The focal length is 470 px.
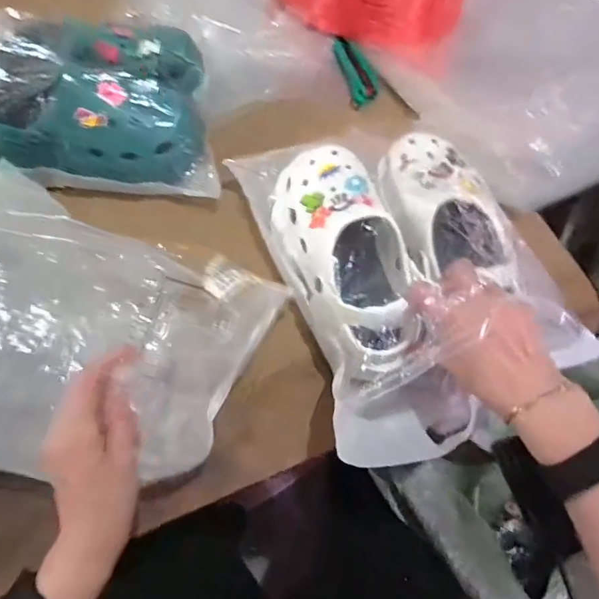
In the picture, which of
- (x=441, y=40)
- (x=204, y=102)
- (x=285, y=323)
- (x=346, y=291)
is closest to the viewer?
(x=346, y=291)

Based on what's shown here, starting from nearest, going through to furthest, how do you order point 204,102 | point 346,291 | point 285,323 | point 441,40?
point 346,291 → point 285,323 → point 204,102 → point 441,40

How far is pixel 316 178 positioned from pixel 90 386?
0.303m

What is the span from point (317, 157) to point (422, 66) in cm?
32.1

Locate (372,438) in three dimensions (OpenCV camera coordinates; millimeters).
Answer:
(65, 127, 423)

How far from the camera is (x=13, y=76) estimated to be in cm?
52.8

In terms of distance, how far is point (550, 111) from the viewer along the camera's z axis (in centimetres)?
63.1

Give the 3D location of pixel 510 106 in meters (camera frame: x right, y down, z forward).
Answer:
(0.290, -0.264, 0.661)

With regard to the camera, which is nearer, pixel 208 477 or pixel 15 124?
pixel 208 477

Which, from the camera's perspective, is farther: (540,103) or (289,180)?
(540,103)

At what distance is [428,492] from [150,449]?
0.309m

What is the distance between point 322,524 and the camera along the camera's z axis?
1.773 feet

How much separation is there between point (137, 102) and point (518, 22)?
513 millimetres

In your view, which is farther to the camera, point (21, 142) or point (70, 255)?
point (21, 142)

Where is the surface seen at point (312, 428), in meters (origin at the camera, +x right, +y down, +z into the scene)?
(0.013, 0.132, 0.474)

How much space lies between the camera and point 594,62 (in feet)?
1.975

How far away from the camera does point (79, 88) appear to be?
51.9 cm

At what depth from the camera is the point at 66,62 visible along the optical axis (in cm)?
52.0

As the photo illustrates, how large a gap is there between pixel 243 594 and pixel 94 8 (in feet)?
3.210

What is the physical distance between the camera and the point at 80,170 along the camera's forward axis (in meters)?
0.538

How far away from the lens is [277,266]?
52.5 cm

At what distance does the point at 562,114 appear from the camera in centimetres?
62.2

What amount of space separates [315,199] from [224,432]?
0.254m
